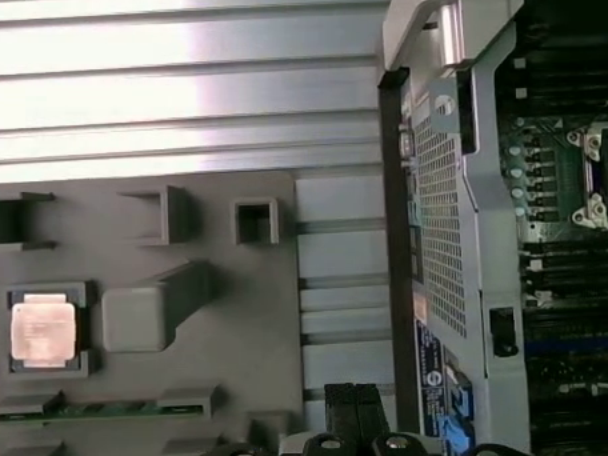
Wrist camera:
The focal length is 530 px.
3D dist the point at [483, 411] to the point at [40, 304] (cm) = 29
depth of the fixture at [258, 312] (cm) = 38
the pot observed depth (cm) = Not visible
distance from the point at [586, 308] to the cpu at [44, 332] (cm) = 37
